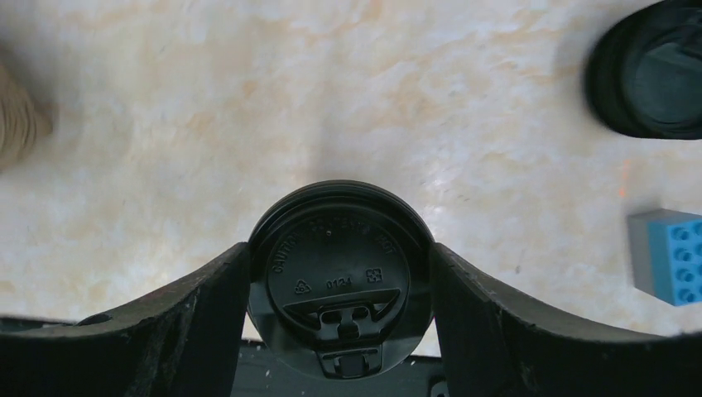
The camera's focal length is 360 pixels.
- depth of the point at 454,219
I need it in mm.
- 294mm
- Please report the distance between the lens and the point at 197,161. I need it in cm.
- 28.7cm
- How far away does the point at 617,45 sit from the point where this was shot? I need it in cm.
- 23.5cm
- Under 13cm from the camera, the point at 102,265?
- no
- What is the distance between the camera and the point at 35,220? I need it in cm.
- 29.3cm
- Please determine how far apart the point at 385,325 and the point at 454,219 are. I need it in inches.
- 6.6in
